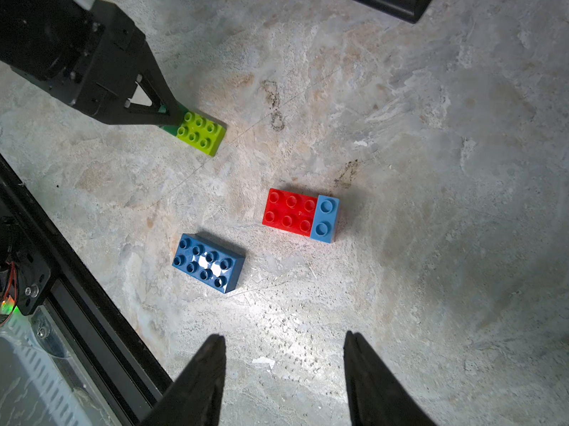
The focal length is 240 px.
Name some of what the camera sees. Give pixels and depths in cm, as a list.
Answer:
- dark-blue brick (207,263): 21.8 cm
- red brick (288,212): 20.2 cm
- light-blue brick (325,218): 17.5 cm

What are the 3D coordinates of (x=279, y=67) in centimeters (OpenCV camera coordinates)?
(-0.5, -13.2, 23.3)

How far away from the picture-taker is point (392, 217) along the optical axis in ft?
0.651

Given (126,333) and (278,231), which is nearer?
(278,231)

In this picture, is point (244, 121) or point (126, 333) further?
point (126, 333)

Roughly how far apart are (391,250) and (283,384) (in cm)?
14.2

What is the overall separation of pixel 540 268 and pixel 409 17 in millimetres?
207

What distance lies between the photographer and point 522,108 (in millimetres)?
181

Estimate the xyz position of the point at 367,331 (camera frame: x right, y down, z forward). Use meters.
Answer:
(0.067, 0.089, 0.197)

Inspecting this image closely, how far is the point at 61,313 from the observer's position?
0.944ft

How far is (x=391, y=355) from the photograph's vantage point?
0.628ft

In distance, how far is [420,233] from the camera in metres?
0.193

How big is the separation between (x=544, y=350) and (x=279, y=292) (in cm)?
19.0

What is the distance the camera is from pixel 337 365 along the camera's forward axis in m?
0.201

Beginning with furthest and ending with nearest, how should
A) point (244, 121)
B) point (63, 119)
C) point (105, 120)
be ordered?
point (63, 119) → point (244, 121) → point (105, 120)

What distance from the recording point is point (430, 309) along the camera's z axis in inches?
7.37

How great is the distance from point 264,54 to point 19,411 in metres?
0.483

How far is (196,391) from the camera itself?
0.072 metres
